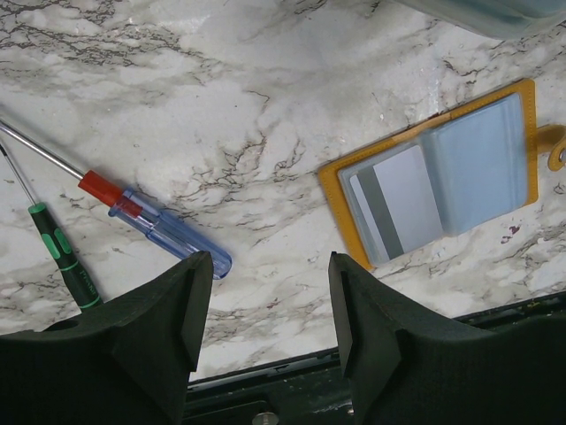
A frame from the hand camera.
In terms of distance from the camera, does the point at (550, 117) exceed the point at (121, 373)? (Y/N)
Y
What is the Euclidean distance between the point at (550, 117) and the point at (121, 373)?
About 312 mm.
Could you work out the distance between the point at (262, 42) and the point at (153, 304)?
Roughly 177 mm.
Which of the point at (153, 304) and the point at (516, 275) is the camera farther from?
I think the point at (516, 275).
